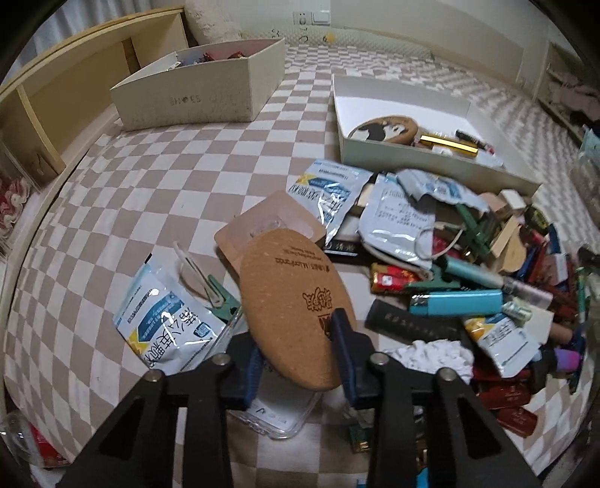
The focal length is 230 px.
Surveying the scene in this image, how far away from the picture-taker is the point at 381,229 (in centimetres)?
17.5

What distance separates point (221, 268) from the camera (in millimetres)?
179

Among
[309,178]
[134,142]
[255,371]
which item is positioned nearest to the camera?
[255,371]

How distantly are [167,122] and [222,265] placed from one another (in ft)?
1.152

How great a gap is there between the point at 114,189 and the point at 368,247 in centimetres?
32.5

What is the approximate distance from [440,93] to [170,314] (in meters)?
0.565

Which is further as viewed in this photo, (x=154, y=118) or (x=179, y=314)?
(x=154, y=118)

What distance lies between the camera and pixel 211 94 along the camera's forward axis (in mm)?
281

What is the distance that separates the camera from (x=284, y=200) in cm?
19.2

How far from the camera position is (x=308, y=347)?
0.305ft

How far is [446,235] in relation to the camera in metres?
0.173

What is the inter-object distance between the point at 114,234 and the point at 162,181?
0.291ft

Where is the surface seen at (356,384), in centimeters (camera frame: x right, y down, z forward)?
(2.0, 4.3, 6.8)

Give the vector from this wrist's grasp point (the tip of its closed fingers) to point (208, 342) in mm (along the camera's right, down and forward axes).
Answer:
(-58, 20, 4)

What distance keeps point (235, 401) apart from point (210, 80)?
0.390m

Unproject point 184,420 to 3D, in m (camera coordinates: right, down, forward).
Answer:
(-0.076, 0.110, 0.113)

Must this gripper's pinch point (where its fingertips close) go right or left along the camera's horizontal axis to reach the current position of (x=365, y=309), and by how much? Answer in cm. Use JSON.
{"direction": "right", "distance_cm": 5.1}

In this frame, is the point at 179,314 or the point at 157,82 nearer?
the point at 179,314

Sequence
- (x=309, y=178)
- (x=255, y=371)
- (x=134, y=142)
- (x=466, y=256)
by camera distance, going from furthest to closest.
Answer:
1. (x=134, y=142)
2. (x=309, y=178)
3. (x=466, y=256)
4. (x=255, y=371)

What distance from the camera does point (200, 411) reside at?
0.168 feet

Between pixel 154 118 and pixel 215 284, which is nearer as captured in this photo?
pixel 215 284

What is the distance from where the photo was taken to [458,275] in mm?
149

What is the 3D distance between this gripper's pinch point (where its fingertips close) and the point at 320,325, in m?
0.029

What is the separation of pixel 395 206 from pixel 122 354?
0.264 metres

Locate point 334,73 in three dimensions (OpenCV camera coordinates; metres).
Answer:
(0.093, -0.460, 0.437)

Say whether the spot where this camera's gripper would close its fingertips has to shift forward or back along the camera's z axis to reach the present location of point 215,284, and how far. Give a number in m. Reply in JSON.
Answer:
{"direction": "forward", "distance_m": 0.030}

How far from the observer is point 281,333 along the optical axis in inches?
3.39
